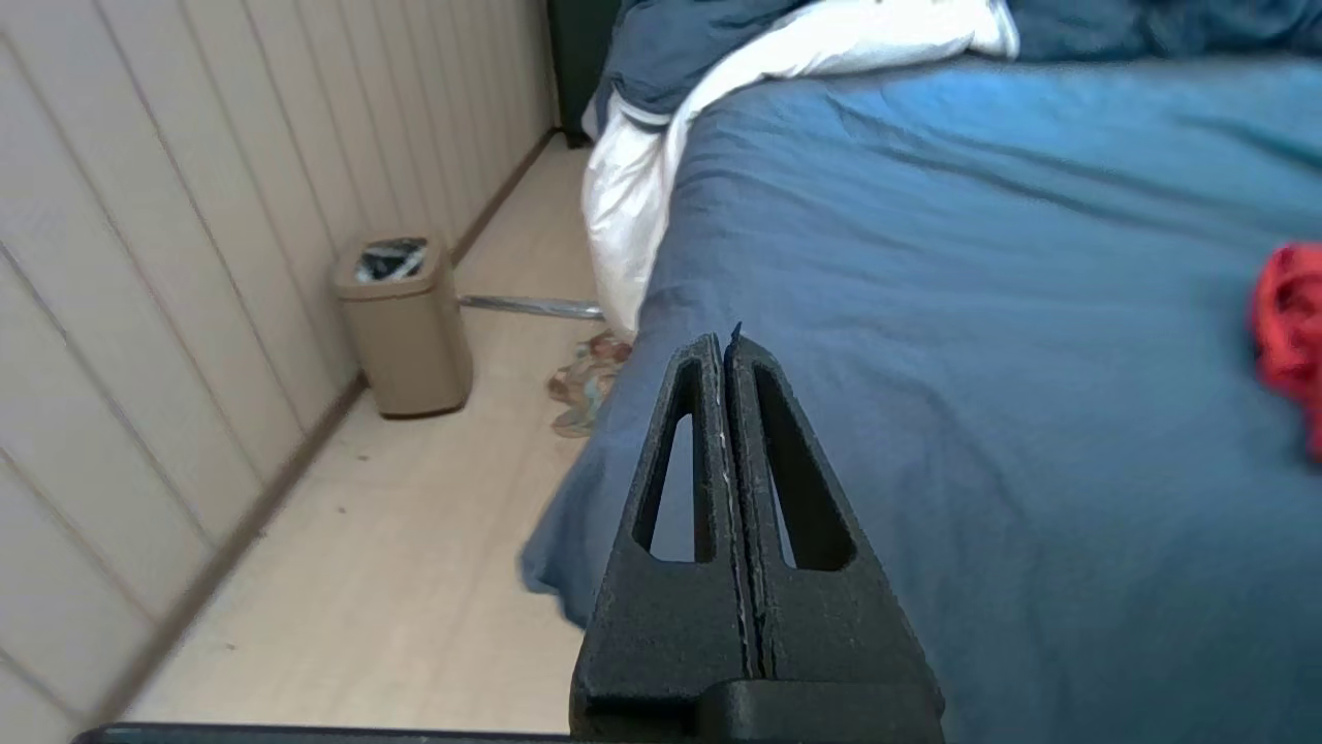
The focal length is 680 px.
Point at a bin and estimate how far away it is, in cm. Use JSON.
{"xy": [401, 313], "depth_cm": 96.7}
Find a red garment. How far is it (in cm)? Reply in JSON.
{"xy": [1287, 296], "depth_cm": 40.4}
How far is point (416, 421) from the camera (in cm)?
105.3
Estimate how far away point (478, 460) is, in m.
0.99
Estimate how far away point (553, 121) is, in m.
1.93
